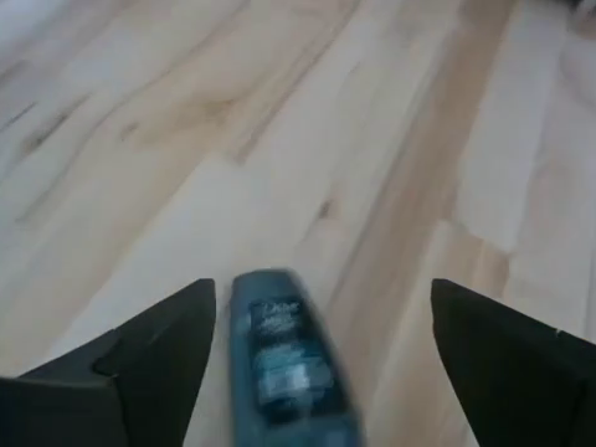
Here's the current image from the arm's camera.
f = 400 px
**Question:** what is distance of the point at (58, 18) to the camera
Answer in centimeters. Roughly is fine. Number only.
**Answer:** 27

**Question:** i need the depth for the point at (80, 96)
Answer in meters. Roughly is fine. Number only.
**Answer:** 0.24

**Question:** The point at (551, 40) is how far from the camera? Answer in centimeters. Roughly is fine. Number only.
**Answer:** 37

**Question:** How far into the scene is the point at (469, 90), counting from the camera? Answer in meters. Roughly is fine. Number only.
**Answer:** 0.31

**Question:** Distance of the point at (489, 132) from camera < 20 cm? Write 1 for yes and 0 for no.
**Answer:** 0

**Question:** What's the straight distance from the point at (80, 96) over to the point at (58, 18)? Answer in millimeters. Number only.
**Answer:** 73

